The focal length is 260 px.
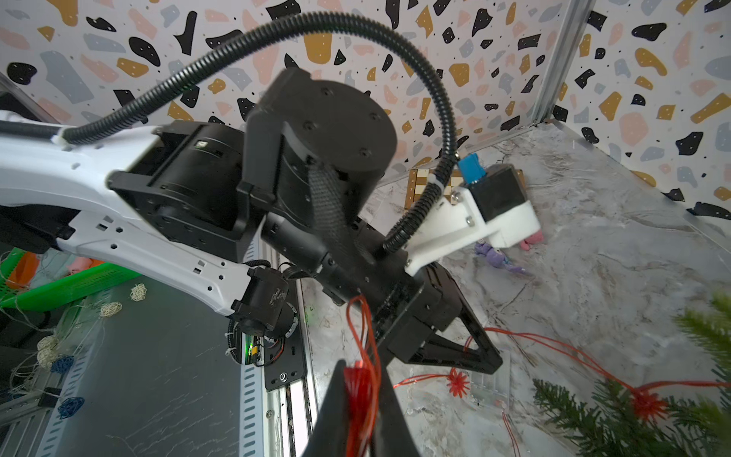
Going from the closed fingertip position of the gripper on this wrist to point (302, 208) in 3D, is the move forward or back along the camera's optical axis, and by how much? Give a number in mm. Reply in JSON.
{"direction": "forward", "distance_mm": 43}

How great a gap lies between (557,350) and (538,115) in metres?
0.582

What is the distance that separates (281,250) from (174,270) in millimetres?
219

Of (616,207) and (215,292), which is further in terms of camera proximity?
(616,207)

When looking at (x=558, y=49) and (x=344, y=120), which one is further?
(x=558, y=49)

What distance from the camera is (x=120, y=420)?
44.7cm

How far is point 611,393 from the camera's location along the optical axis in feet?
0.616

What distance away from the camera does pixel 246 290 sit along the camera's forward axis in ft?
1.208

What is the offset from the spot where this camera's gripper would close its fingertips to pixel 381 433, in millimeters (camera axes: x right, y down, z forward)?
(5, -3, -32)

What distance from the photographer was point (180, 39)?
1.376 ft

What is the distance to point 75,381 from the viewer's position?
0.506 m

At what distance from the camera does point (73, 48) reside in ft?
1.278

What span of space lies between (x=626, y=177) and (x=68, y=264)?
4.091 feet

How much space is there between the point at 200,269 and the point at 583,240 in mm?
635

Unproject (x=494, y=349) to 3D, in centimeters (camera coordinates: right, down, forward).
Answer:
(10.3, 8.8, 19.6)

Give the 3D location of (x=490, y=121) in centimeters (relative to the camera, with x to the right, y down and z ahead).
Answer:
(35.3, -26.6, 69.2)

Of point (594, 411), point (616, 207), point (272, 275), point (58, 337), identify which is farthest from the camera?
point (58, 337)

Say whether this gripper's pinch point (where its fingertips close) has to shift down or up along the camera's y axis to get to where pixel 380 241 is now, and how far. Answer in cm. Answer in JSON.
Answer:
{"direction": "up", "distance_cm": 4.1}

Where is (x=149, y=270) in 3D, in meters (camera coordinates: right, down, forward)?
(-0.248, 0.048, 0.301)

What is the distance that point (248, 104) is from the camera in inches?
20.13

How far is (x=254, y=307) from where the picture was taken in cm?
36.9

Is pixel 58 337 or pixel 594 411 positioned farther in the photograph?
pixel 58 337

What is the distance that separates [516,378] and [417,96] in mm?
545

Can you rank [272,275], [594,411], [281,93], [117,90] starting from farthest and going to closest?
1. [117,90]
2. [272,275]
3. [594,411]
4. [281,93]

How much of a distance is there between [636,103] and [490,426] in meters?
0.627

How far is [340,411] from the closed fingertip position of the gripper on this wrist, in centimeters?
2.7

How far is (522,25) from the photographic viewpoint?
54.4 cm
